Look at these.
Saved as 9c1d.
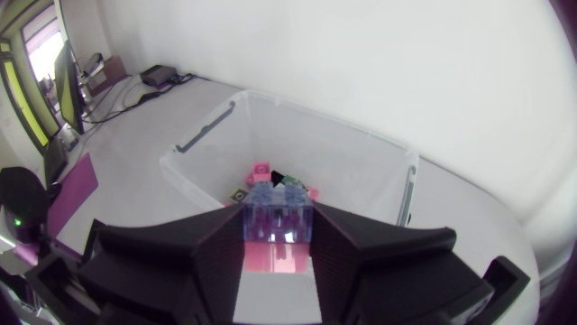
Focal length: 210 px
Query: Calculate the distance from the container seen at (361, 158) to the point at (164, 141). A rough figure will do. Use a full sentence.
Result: The Euclidean distance from the container seen at (361, 158) to the point at (164, 141) measures 51 cm.
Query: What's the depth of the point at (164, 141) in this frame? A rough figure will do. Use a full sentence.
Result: The distance from the camera to the point at (164, 141) is 52 cm.
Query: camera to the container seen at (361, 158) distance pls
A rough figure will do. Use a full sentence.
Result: The depth at the container seen at (361, 158) is 27 cm.
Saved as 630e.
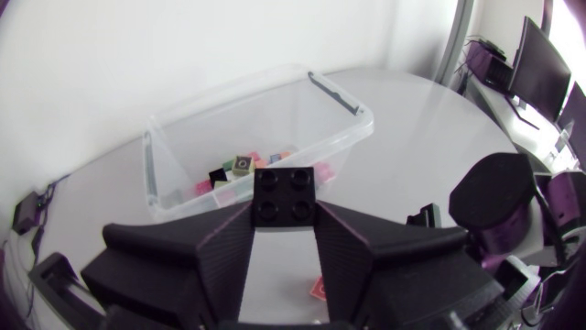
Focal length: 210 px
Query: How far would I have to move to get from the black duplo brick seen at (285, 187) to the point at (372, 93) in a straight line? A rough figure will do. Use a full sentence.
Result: The straight-line distance between the black duplo brick seen at (285, 187) and the point at (372, 93) is 59 cm.
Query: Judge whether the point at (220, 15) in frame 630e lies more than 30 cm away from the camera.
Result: yes
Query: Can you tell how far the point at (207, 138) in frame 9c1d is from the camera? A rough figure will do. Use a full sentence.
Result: Looking through the camera, the point at (207, 138) in frame 9c1d is about 29 cm away.
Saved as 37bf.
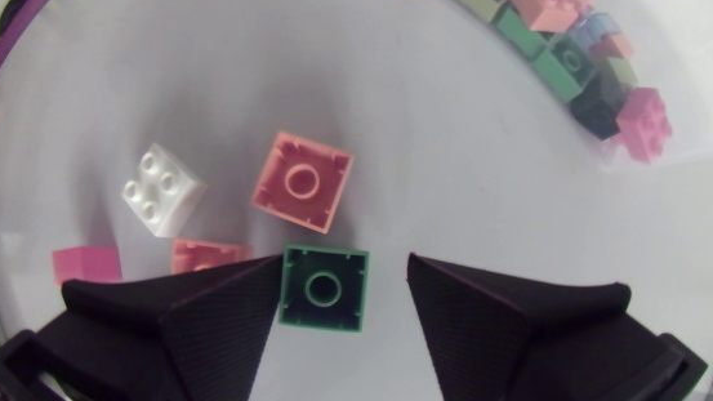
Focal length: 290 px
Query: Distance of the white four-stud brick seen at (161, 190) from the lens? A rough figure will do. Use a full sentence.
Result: The white four-stud brick seen at (161, 190) lies at roughly 11 cm from the camera.
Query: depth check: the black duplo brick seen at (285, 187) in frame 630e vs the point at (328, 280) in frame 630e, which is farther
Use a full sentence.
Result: Of the black duplo brick seen at (285, 187) in frame 630e and the point at (328, 280) in frame 630e, the one with the larger depth is the black duplo brick seen at (285, 187) in frame 630e.
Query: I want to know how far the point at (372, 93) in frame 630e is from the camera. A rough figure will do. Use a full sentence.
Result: The z-distance from the camera to the point at (372, 93) in frame 630e is 59 cm.
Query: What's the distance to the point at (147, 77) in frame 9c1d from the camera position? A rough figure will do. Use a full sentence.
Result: The depth of the point at (147, 77) in frame 9c1d is 78 cm.
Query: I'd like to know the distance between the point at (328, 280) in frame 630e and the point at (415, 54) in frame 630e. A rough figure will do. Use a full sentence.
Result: In the real scene, the point at (328, 280) in frame 630e and the point at (415, 54) in frame 630e are separated by 115 cm, point to point.
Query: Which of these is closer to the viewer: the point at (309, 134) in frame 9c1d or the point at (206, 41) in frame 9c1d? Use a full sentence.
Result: From the camera's viewpoint, the closer of the point at (309, 134) in frame 9c1d and the point at (206, 41) in frame 9c1d is the point at (309, 134) in frame 9c1d.
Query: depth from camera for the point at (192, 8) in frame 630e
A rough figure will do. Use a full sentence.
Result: From where the picture was taken, the point at (192, 8) in frame 630e is about 36 cm away.
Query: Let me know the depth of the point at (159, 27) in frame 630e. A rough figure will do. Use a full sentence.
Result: In camera coordinates, the point at (159, 27) in frame 630e has a depth of 35 cm.
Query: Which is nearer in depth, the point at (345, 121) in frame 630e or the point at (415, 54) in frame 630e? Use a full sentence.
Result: Of the point at (345, 121) in frame 630e and the point at (415, 54) in frame 630e, the camera is closer to the point at (345, 121) in frame 630e.
